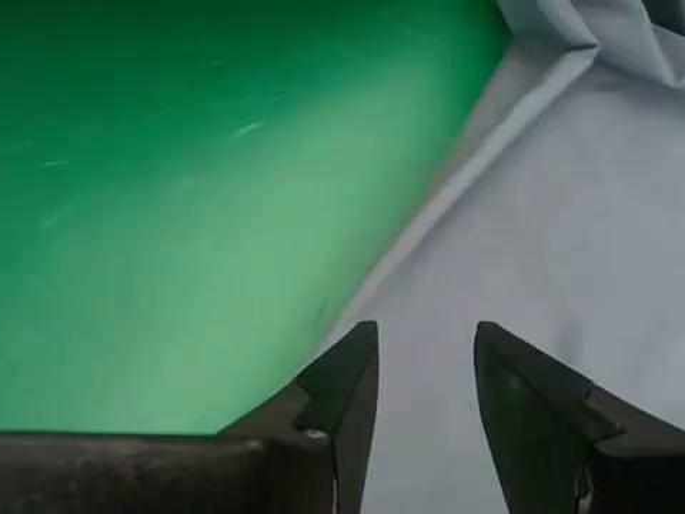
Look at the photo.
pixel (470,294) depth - 0.226 metres
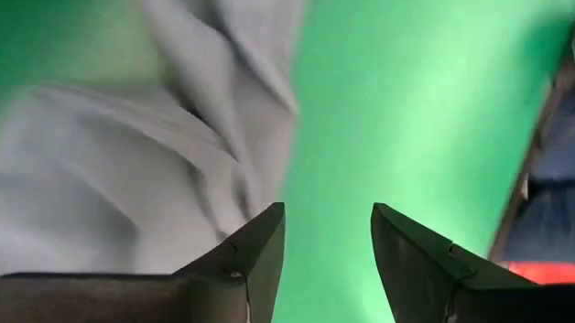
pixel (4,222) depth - 0.164 metres
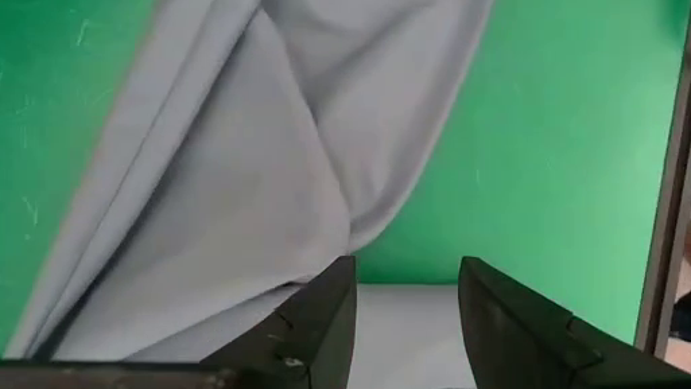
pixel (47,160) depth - 0.218 metres
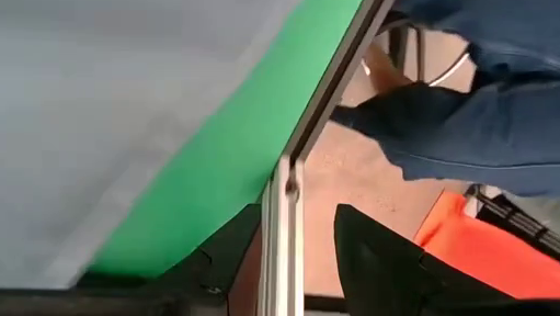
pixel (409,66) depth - 1.175 metres
